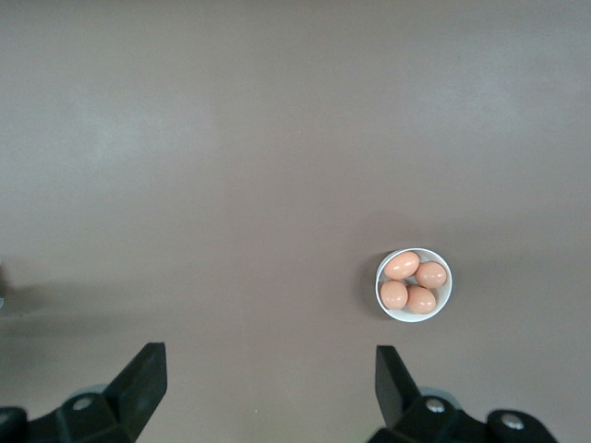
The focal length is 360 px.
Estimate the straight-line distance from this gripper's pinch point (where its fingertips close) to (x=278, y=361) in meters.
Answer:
0.477

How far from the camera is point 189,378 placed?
0.609 metres

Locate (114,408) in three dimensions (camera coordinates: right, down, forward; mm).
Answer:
(-58, 58, 111)

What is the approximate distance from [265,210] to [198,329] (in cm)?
23.0

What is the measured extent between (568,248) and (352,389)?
43.1 cm

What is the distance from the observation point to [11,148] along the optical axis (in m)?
0.546

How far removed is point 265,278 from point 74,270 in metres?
0.312

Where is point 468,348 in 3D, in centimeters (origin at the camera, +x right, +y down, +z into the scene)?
(29.3, 21.5, 60.8)

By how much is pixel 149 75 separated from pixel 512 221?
2.016ft

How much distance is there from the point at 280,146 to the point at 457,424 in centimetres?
49.1

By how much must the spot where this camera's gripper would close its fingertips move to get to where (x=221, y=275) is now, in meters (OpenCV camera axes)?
(-0.114, 0.026, 0.418)

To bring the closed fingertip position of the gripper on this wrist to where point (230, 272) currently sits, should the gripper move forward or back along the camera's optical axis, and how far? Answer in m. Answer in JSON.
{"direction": "forward", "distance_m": 0.418}

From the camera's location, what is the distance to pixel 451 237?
0.579 m

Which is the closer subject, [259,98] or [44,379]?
[259,98]

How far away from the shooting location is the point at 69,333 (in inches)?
23.36

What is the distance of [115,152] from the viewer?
1.803ft

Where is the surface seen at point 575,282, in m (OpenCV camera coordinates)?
(0.467, 0.101, 0.594)

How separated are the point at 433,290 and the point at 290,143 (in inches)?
12.71

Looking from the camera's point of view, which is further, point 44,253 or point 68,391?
point 68,391

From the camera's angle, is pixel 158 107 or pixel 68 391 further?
pixel 68 391

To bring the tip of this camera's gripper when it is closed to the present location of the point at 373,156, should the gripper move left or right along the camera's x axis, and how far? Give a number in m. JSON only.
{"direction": "right", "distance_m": 0.129}

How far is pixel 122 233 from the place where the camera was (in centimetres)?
56.9

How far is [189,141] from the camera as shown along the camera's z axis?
21.61 inches

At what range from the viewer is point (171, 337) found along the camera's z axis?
1.959ft

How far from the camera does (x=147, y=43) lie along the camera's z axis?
526mm
